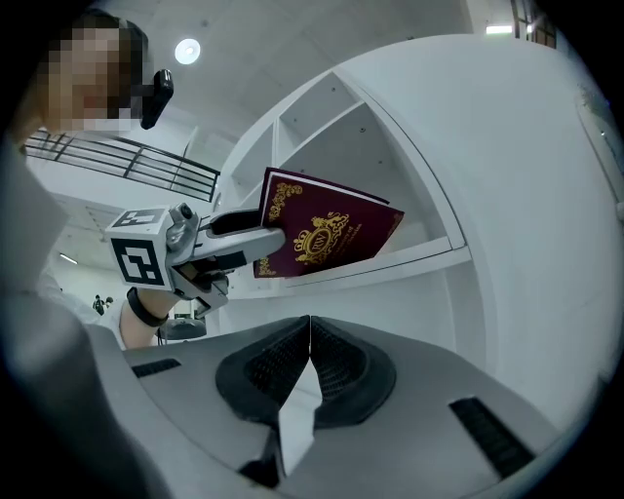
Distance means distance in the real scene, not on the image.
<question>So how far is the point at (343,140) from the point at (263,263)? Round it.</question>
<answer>0.32 metres</answer>
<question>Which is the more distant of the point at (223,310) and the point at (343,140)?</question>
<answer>the point at (223,310)</answer>
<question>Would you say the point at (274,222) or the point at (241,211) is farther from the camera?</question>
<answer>the point at (241,211)</answer>
